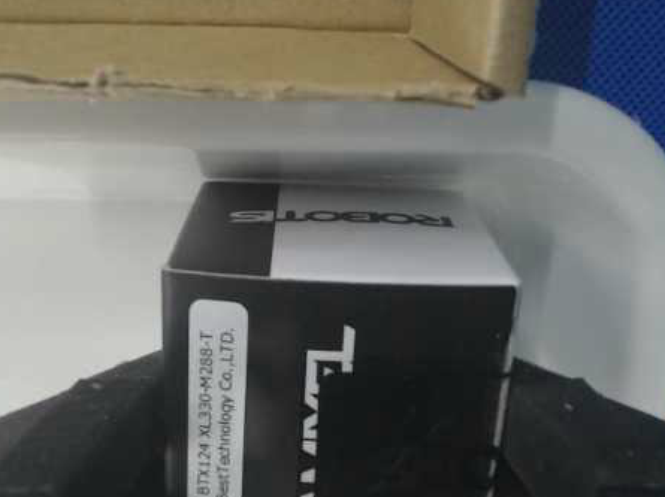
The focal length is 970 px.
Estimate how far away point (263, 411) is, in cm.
13.1
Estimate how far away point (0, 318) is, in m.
0.184
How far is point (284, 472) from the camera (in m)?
0.134
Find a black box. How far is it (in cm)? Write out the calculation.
Location: (336, 317)
Opposite edges: (165, 405), (501, 418)
Size in the image = √((501 − 165)² + (418 − 405)²) = 336 px
Actual size ≈ 4.5 cm
Distance from the camera = focal length × actual size ÷ size in the image = 970 × 4.5 ÷ 336 = 13.0 cm
